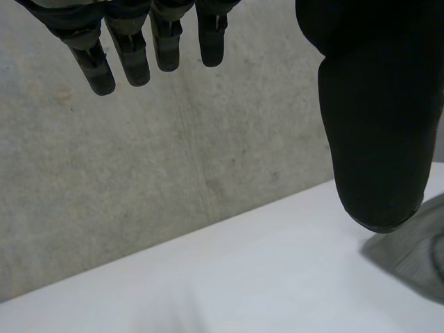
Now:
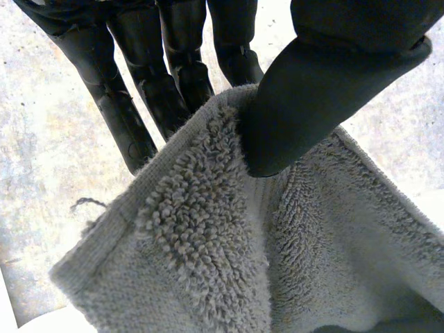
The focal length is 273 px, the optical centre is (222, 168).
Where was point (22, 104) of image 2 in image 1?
out of view
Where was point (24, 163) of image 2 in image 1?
out of view
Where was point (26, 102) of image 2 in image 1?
out of view
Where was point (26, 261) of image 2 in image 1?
out of view
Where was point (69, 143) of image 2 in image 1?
[10, 128]
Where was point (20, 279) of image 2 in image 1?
out of view
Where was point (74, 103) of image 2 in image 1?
[11, 84]
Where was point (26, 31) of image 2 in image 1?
out of view
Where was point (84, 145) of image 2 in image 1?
[28, 129]
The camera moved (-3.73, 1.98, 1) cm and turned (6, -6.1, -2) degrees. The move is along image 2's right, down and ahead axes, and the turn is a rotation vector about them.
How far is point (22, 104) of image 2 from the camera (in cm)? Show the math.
Same point in image 1: out of view, so can't triangulate
Depth by eye ~ 60.3 cm
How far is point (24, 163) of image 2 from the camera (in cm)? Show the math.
Same point in image 1: out of view, so can't triangulate
Depth by eye ~ 60.6 cm
